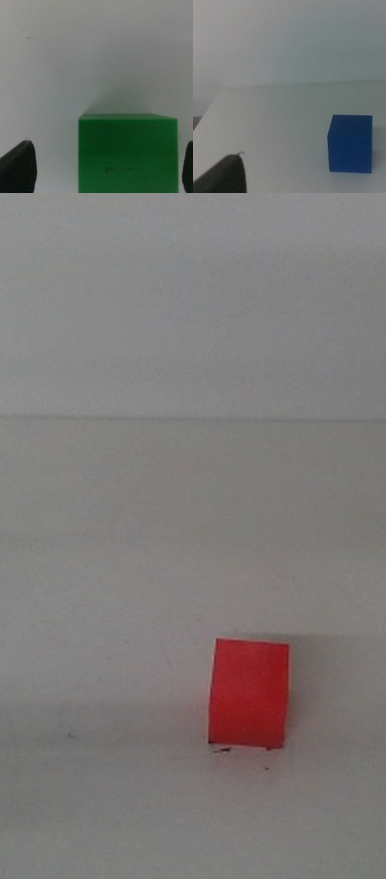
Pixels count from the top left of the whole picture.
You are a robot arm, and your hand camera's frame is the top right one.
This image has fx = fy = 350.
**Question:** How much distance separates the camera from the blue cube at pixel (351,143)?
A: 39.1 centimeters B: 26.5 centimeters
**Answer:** A

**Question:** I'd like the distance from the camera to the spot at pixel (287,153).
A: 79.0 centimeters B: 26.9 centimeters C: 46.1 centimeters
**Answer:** C

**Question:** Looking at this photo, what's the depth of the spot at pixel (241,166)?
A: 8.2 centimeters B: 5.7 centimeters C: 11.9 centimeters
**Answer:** C

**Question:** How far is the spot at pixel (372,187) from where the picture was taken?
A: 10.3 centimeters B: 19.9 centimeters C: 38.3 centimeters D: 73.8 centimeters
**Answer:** C

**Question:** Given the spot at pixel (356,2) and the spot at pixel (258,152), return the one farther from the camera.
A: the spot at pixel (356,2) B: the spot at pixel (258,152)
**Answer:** A

